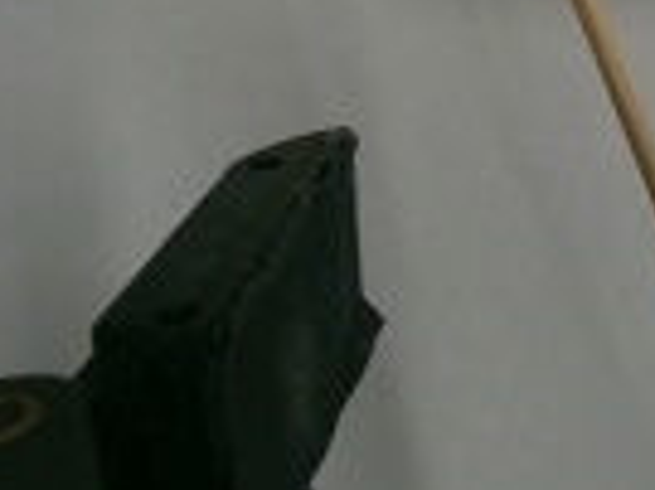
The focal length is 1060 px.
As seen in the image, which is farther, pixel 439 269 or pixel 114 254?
pixel 439 269

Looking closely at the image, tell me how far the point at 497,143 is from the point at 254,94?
0.04m

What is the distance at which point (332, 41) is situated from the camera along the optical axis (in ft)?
0.50

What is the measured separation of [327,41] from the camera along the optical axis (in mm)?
153

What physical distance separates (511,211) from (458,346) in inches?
0.92

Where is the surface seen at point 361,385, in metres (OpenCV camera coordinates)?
(0.005, 0.019, 0.150)

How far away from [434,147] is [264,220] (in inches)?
3.22

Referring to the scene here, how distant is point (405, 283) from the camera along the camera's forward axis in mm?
155

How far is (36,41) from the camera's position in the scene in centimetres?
13.5

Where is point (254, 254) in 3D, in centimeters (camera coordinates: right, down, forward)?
(-0.5, 0.1, 7.7)

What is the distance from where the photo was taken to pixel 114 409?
7.1 centimetres

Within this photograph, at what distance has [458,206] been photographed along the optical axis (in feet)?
0.53

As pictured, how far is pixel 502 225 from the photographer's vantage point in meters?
0.16

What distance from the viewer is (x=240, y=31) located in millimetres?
147

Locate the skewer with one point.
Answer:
[594,21]
